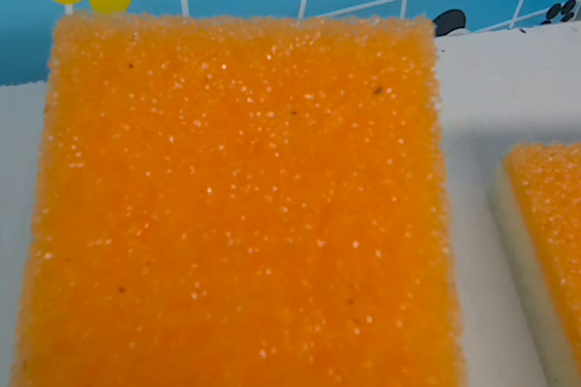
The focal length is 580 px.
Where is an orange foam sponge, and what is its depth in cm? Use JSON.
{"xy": [237, 381], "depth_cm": 8.5}
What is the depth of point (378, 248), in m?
0.092
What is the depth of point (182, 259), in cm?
9.1
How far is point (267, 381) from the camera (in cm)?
8.5
